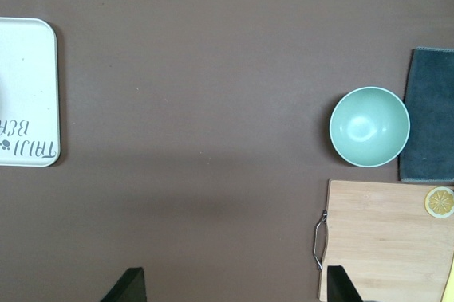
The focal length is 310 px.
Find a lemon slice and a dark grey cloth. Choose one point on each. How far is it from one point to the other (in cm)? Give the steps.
Lemon slice: pixel (440, 201), depth ≈ 55.8 cm
Dark grey cloth: pixel (442, 77), depth ≈ 54.4 cm
Gap in the image plane ≈ 22.3 cm
Depth gap = 55.8 − 54.4 = 1.4 cm
Total distance = √(gap in the image plane² + depth gap²) = √(22.3² + 1.4²) = 22.3 cm
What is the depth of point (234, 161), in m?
0.571
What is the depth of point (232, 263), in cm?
59.1
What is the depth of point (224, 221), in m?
0.583
